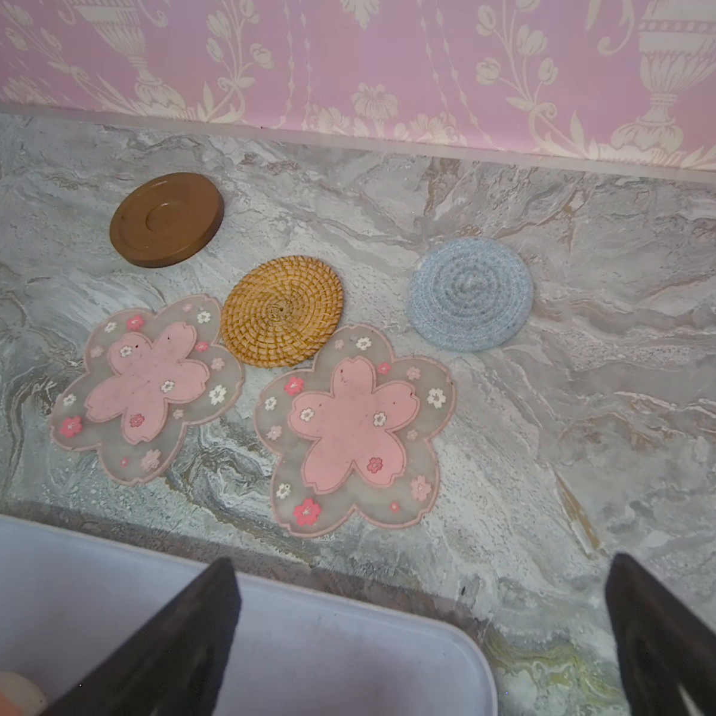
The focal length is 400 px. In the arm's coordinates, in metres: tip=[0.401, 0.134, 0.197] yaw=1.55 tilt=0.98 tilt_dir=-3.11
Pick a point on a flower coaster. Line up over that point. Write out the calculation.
Flower coaster: at (350, 416)
Spot straight below the gripper: (439, 591)
Offset right in the image ≈ -0.065 m
Offset up in the image ≈ 0.109 m
Image right, in the arm's axes = (cos(yaw), sin(yaw)) = (cos(1.55), sin(1.55)) = (0.021, 1.000)
Image up, in the arm's axes = (-sin(yaw), cos(yaw)) = (-1.000, 0.021)
Move = offset right × image right + offset up × image up = -0.065 × (0.021, 1.000) + 0.109 × (-1.000, 0.021) = (-0.110, -0.063) m
Target = tip + move = (0.401, 0.134) + (-0.110, -0.063) = (0.291, 0.071) m
Distance to move = √((-0.110)² + (-0.063)²) = 0.127 m
Lined up before moving (within 0.02 m)? 0.127 ≥ 0.02, so no
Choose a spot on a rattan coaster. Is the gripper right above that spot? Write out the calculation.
Rattan coaster: at (286, 302)
Spot straight below the gripper: (439, 591)
Offset right in the image ≈ -0.129 m
Offset up in the image ≈ 0.205 m
Image right, in the arm's axes = (cos(yaw), sin(yaw)) = (cos(1.55), sin(1.55)) = (0.021, 1.000)
Image up, in the arm's axes = (-sin(yaw), cos(yaw)) = (-1.000, 0.021)
Move = offset right × image right + offset up × image up = -0.129 × (0.021, 1.000) + 0.205 × (-1.000, 0.021) = (-0.208, -0.125) m
Target = tip + move = (0.401, 0.134) + (-0.208, -0.125) = (0.193, 0.009) m
Distance to move = √((-0.208)² + (-0.125)²) = 0.243 m
Lined up (within 0.02 m)? 0.243 ≥ 0.02, so no
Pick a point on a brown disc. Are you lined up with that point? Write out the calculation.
Brown disc: at (167, 219)
Spot straight below the gripper: (439, 591)
Offset right in the image ≈ -0.267 m
Offset up in the image ≈ 0.303 m
Image right, in the arm's axes = (cos(yaw), sin(yaw)) = (cos(1.55), sin(1.55)) = (0.021, 1.000)
Image up, in the arm's axes = (-sin(yaw), cos(yaw)) = (-1.000, 0.021)
Move = offset right × image right + offset up × image up = -0.267 × (0.021, 1.000) + 0.303 × (-1.000, 0.021) = (-0.309, -0.261) m
Target = tip + move = (0.401, 0.134) + (-0.309, -0.261) = (0.092, -0.127) m
Distance to move = √((-0.309)² + (-0.261)²) = 0.404 m
Lined up (within 0.02 m)? 0.404 ≥ 0.02, so no
